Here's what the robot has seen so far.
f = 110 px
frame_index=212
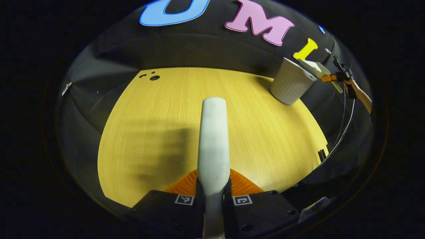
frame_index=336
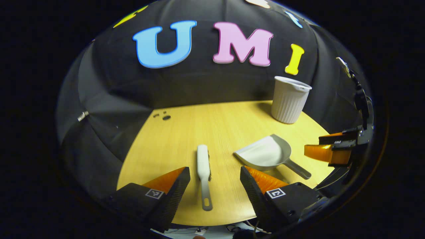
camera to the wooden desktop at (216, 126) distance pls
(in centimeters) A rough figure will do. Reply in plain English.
43 cm from the camera.

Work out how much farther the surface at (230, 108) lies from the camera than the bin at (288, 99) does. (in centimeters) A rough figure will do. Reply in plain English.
Around 22 cm, I think.

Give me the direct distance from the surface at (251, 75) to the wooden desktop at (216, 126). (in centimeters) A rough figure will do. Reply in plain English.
37 cm

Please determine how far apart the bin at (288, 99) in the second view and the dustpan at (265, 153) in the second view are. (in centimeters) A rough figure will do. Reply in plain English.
Just about 28 cm.

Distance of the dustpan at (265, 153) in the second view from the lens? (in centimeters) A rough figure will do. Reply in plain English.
30 cm, roughly.

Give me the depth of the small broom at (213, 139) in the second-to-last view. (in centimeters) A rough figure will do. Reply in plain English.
Maybe 12 cm.

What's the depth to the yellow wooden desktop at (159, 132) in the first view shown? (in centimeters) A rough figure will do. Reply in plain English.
About 28 cm from the camera.

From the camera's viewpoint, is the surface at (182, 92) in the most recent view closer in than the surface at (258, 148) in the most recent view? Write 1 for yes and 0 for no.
0

